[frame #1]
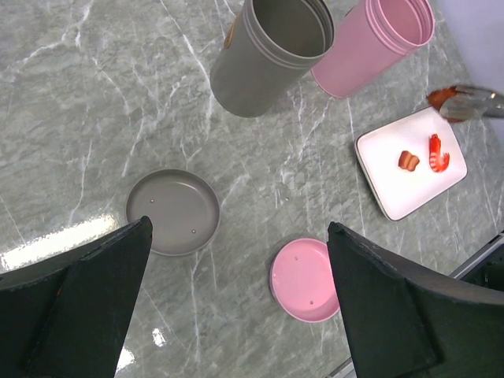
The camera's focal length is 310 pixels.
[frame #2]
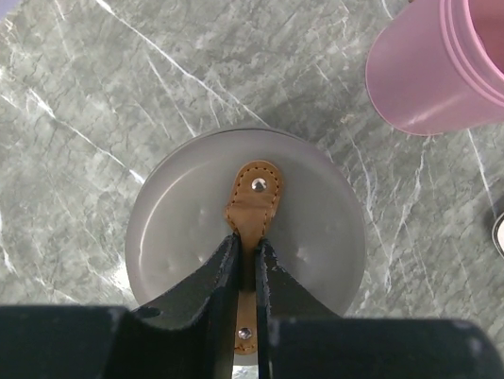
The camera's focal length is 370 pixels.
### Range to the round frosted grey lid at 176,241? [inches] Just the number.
6.1

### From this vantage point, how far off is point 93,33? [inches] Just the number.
12.6

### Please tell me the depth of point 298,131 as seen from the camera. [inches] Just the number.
12.7

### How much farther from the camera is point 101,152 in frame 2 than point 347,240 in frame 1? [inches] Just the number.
8.2

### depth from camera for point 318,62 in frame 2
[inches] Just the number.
12.5

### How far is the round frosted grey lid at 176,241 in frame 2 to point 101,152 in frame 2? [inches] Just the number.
8.1

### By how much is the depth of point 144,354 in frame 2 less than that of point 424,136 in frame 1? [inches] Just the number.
21.4

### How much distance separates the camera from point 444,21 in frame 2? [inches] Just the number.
7.0

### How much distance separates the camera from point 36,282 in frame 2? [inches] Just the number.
13.2

